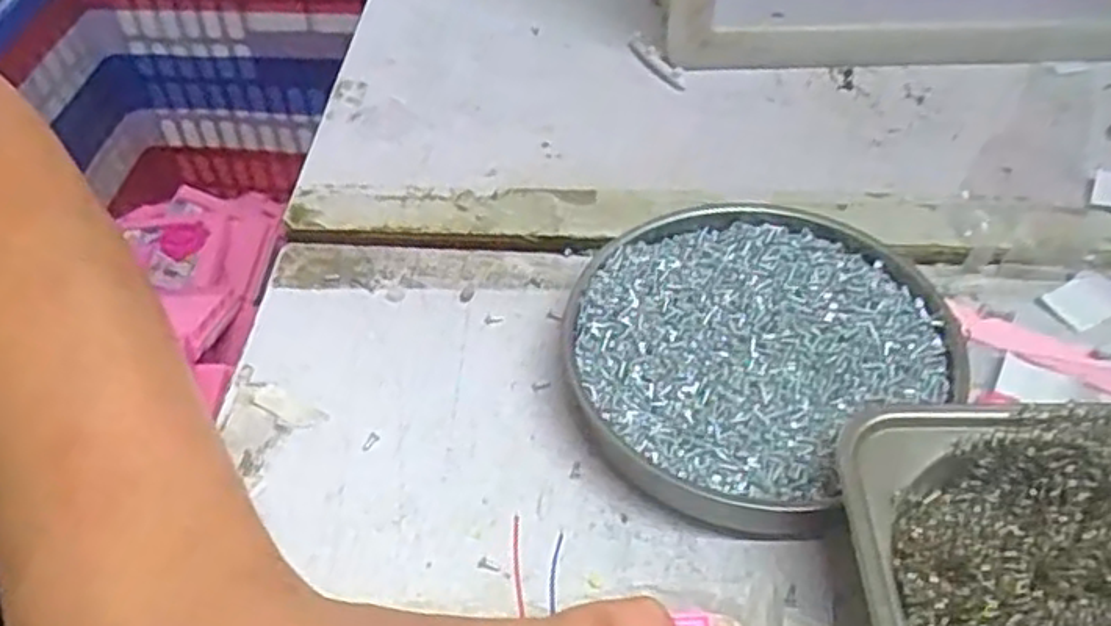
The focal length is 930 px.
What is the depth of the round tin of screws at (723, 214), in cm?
33.5
